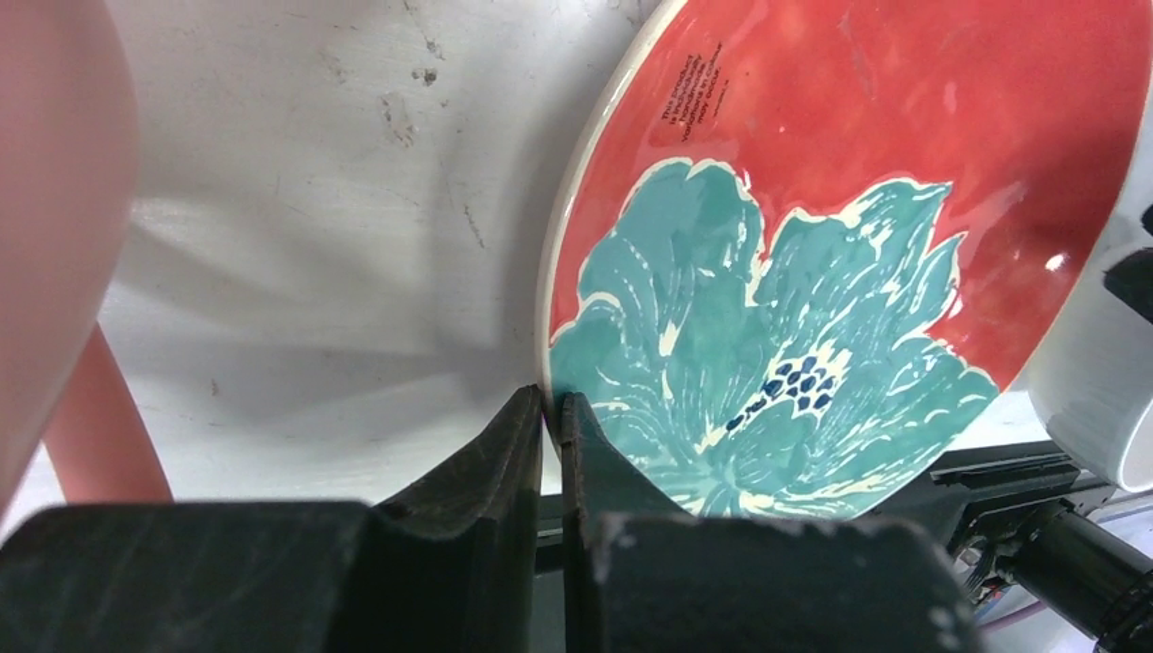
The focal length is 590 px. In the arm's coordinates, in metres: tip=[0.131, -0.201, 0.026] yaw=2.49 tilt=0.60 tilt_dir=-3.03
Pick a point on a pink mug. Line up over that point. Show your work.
Pink mug: pixel (55, 204)
Going straight down, the gripper lands at: (521, 360)
Gap right in the picture ≈ -0.087 m
Gap up in the picture ≈ 0.058 m
Picture right, in the arm's axes = (cos(yaw), sin(yaw)) = (cos(2.49), sin(2.49)) = (-0.795, 0.606)
Picture up, in the arm's axes = (-sin(yaw), cos(yaw)) = (-0.606, -0.795)
Move = gap right * picture right + gap up * picture up = -0.087 * (-0.795, 0.606) + 0.058 * (-0.606, -0.795) = (0.034, -0.099) m
Target = tip + move = (0.131, -0.201) + (0.034, -0.099) = (0.165, -0.300) m
Length of the move = sqrt(0.034^2 + (-0.099)^2) = 0.105 m
Already lined up (within 0.02 m)? 0.105 >= 0.02, so no
